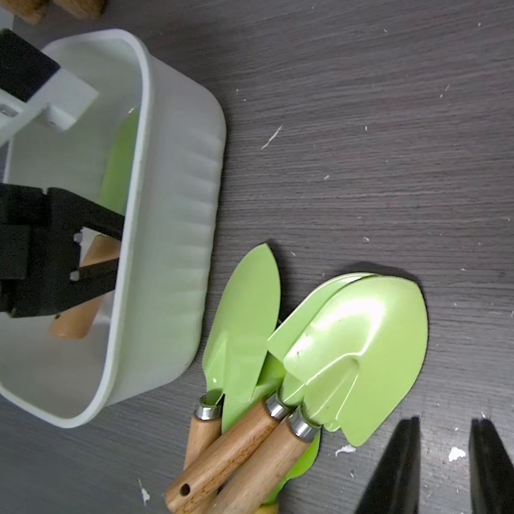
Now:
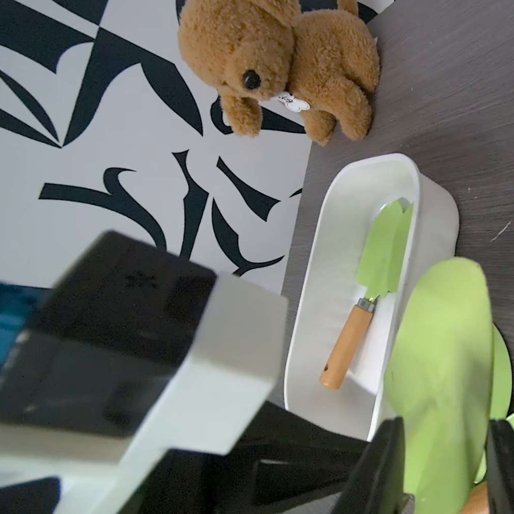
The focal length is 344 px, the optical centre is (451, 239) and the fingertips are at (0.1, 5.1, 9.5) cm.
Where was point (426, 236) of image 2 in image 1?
[170, 136]
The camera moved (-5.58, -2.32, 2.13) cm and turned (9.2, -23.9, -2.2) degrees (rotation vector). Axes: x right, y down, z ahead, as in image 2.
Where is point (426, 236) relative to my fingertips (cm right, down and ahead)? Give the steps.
Match in image 1: (170, 136)
Lens distortion: small
Corrected for the turn = (170, 136) rotated by (-9.2, 23.9, 2.2) degrees = (363, 202)
Parallax in x = 363 - 426 = -63 px
Pixels from centre = 363 - 451 = -88 px
Depth = (focal length * move right - pixels from centre * move ahead) / parallax = (344 * (-5.58) - (-88) * 2.13) / (-63) = (-1919.52 - (-187.44)) / (-63) = -1732.08 / (-63) = 27.5 cm
Right of the camera = (x - centre x) * depth / focal length = (426 - 451) * 27.5 / 344 = -2.0 cm
Down from the camera = (y - centre y) * depth / focal length = (236 - 239) * 27.5 / 344 = -0.2 cm
Offset = (right, down, depth) - fingertips = (-2.0, -0.2, 27.5) - (0.1, 5.1, 9.5) = (-2.1, -5.3, 18.0) cm
Would closing now pinch that exact spot? no
